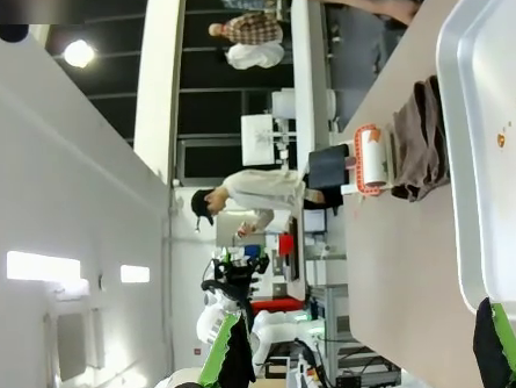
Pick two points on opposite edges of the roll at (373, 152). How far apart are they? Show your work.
True size ≈ 10.6 cm
Endpoints: (372, 129), (375, 186)
Size in the image = √((375 - 372)² + (186 - 129)²) = 57 px
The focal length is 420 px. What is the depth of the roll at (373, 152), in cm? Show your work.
Distance from the camera = focal length × true size / size in the image = 420 × 10.6 / 57 = 78.1 cm
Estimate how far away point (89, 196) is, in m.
3.499
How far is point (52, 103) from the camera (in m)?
2.822
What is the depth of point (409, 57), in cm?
66.8
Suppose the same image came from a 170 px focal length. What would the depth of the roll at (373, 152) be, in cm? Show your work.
Distance from the camera = focal length × true size / size in the image = 170 × 10.6 / 57 = 31.6 cm
